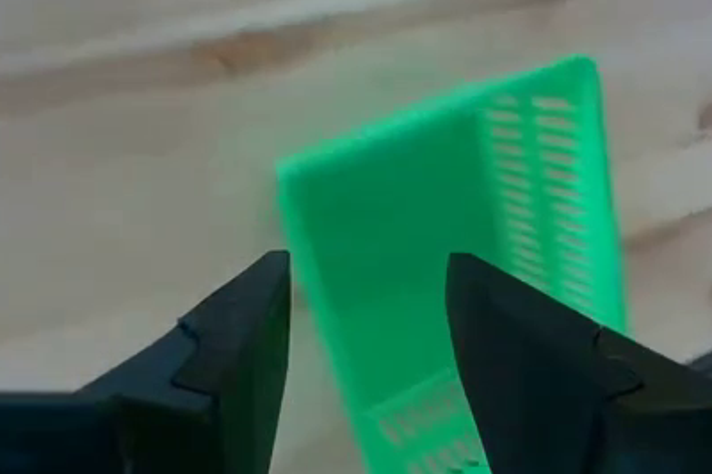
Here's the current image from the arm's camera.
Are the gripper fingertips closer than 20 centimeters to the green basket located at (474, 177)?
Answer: Yep
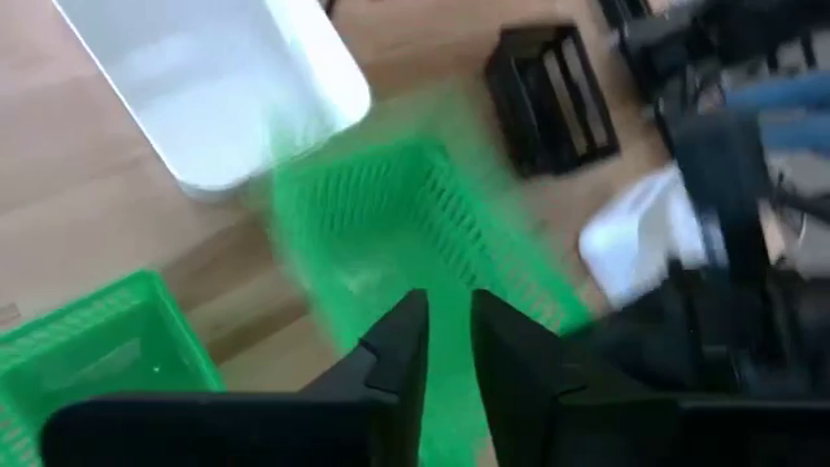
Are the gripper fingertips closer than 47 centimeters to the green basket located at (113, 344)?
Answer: Yep
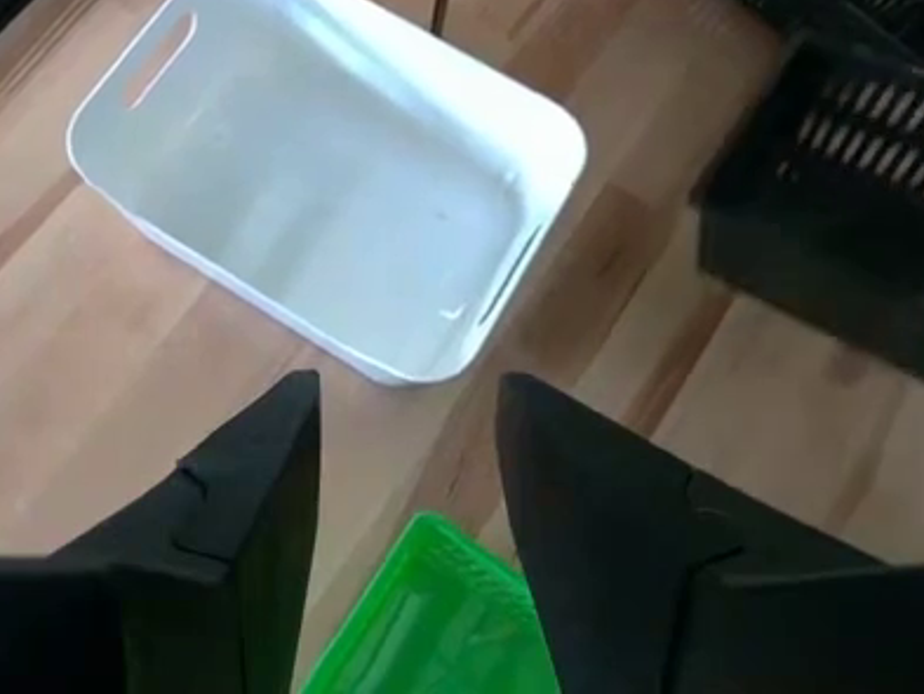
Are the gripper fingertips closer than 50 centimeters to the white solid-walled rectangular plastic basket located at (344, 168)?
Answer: Yep
